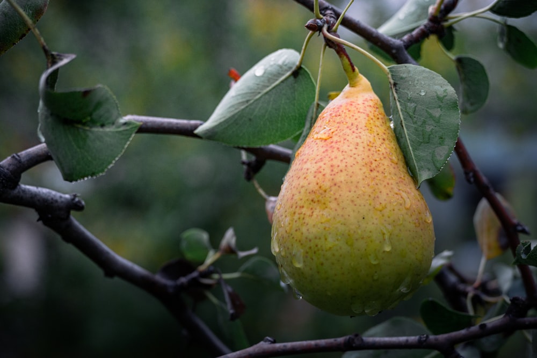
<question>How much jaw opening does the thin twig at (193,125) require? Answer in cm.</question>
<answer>around 0.8 cm</answer>
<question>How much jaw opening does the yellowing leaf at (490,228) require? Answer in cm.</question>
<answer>around 2.6 cm</answer>
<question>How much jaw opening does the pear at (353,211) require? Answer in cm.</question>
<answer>around 6.2 cm</answer>
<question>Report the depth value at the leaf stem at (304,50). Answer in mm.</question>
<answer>around 334 mm</answer>
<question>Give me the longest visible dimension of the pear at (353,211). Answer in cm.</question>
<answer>around 10.4 cm</answer>
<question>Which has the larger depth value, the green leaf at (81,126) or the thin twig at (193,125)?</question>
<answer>the thin twig</answer>
